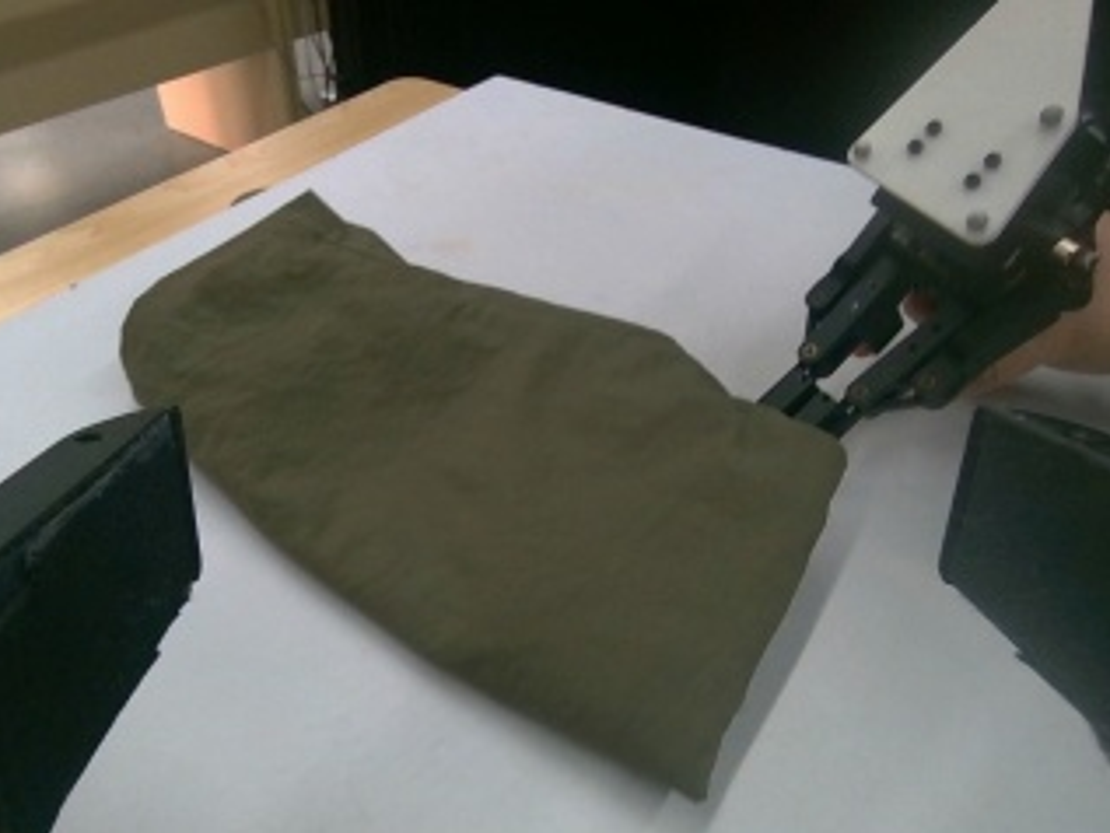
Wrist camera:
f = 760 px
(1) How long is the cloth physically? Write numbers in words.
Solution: twenty-seven centimetres
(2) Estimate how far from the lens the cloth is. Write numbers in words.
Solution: twenty-eight centimetres
